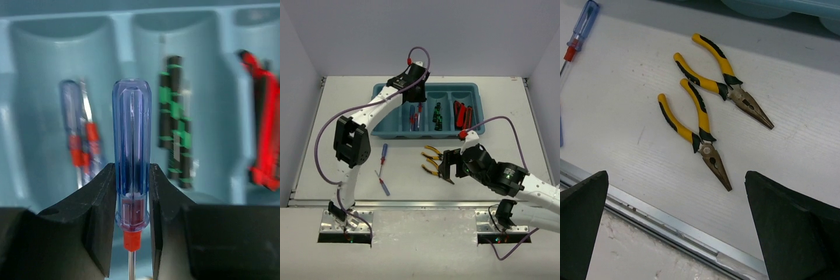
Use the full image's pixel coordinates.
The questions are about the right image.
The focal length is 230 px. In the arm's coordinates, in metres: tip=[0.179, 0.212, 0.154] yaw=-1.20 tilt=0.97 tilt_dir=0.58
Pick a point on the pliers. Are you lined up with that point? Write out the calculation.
Pliers: at (704, 122)
Going straight down, the gripper lands at: (710, 170)
Offset right in the picture ≈ -0.005 m
Offset up in the picture ≈ 0.063 m
Picture right, in the arm's axes = (cos(yaw), sin(yaw)) = (cos(-1.20), sin(-1.20)) = (0.362, -0.932)
Picture up, in the arm's axes = (-sin(yaw), cos(yaw)) = (0.932, 0.362)
Move = offset right * picture right + offset up * picture up = -0.005 * (0.362, -0.932) + 0.063 * (0.932, 0.362) = (0.057, 0.027) m
Goal = tip + move = (0.179, 0.212) + (0.057, 0.027) = (0.236, 0.239) m
Distance to move = sqrt(0.057^2 + 0.027^2) = 0.063 m
Lined up (within 0.02 m)? 0.063 >= 0.02, so no
